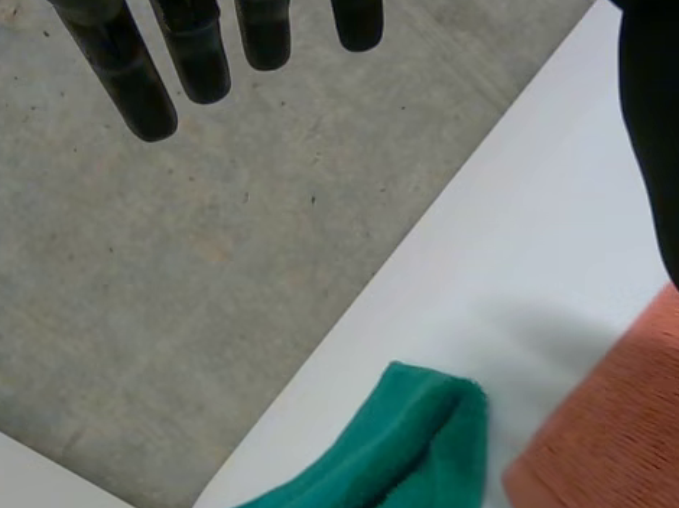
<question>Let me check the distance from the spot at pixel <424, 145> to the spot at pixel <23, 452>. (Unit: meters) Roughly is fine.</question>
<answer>0.49 meters</answer>
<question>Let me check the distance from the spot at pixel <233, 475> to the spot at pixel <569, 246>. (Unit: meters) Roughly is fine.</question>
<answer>0.39 meters</answer>
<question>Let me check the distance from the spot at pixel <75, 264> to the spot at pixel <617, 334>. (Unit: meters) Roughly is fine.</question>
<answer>0.48 meters</answer>
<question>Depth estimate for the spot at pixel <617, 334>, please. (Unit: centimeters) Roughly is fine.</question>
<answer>Around 24 centimeters.</answer>
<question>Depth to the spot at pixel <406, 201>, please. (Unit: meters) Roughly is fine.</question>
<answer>Roughly 0.59 meters.</answer>
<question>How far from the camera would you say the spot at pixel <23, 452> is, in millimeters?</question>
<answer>About 542 millimeters.</answer>
